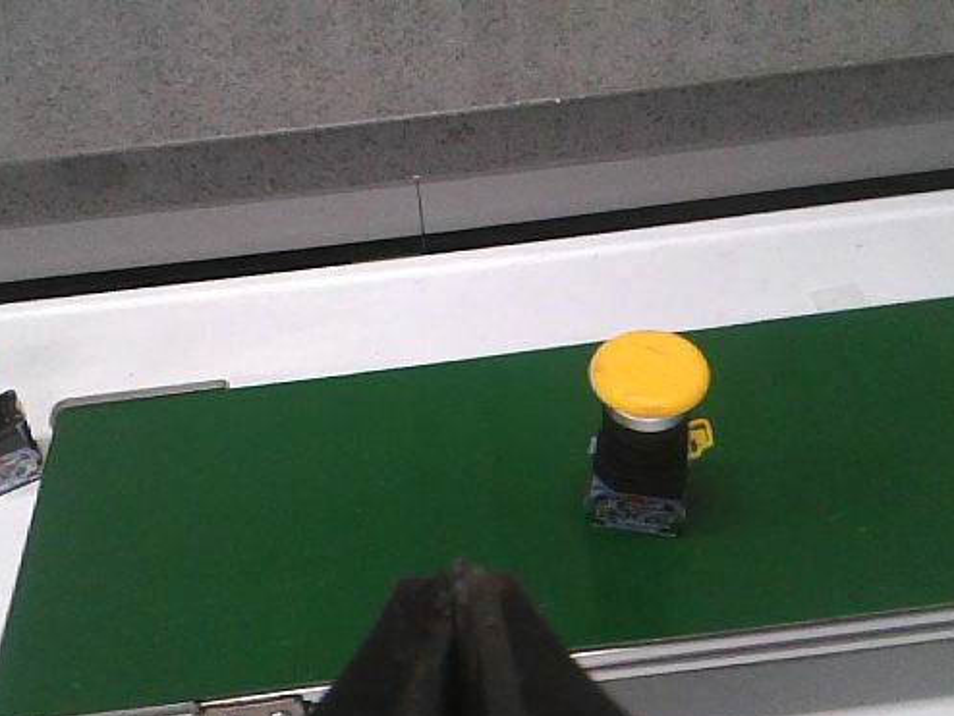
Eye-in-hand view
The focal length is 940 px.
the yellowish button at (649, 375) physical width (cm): 3.9
